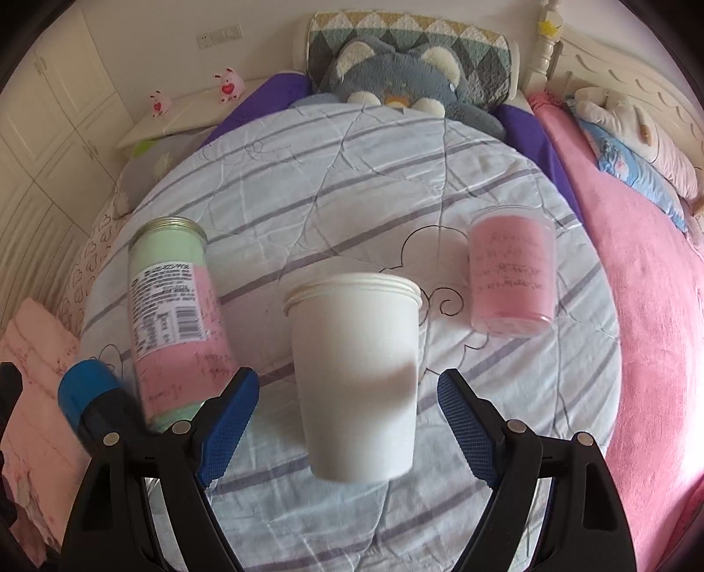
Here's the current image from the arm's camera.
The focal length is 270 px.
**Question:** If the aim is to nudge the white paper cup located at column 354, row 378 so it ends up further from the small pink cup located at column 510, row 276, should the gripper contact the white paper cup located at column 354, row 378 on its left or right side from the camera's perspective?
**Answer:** Right.

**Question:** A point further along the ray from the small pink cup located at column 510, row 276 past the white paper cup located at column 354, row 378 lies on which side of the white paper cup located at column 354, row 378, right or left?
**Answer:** Left.

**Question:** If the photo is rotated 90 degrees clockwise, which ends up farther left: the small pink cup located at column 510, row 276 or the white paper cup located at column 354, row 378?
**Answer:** The white paper cup.

